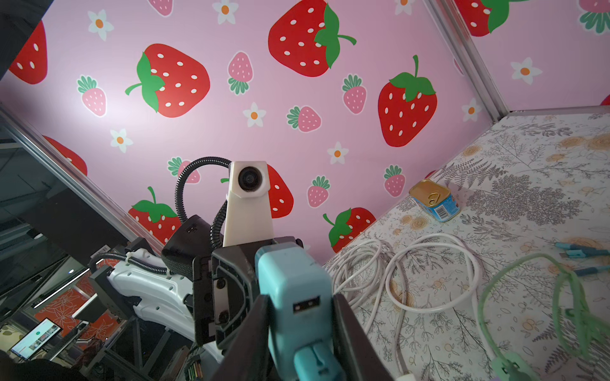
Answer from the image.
Input: In a NumPy image array indexed as img[row, col] with row 0 at the top, is the row index of the can seen at x=433, y=196 smaller than that of the teal charger seen at x=293, y=279?
a: yes
b: no
Output: a
Input: If a wiper moved leftward across the whole photo, which would it pass later, the teal charger seen at x=293, y=279 or the can seen at x=433, y=196?
a: the can
b: the teal charger
Output: b
Input: Suppose the can seen at x=433, y=196 was accidentally set down in the teal charger seen at x=293, y=279's spot. To return it, should it go right or left in this view?
a: left
b: right
Output: b
Input: Taking image rows numbered from the bottom, is the row of the can seen at x=433, y=196 minus the row of the teal charger seen at x=293, y=279 positive or negative?
a: negative
b: positive
Output: b
Input: With one ping from a sonar on the camera, would it pick up the echo off the can seen at x=433, y=196 after the one off the teal charger seen at x=293, y=279?
a: no
b: yes
Output: b
